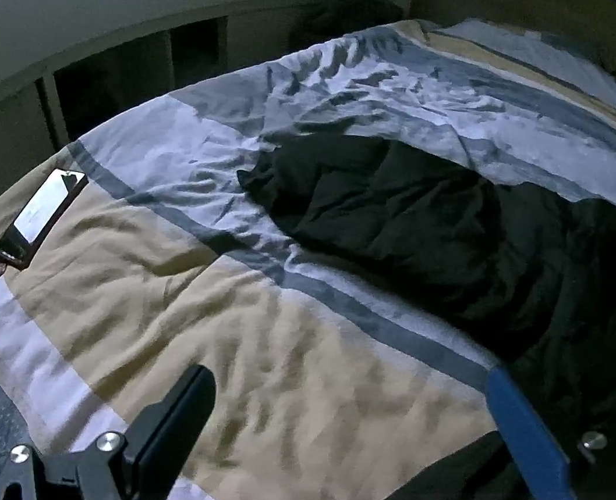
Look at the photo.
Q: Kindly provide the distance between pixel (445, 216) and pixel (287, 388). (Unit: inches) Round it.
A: 8 inches
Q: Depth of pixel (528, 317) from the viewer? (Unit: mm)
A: 254 millimeters
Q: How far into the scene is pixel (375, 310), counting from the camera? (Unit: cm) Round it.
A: 31 centimeters
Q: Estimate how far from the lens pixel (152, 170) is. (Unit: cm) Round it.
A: 45 centimeters
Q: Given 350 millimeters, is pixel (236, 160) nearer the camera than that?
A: no
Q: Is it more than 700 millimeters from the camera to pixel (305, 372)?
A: no
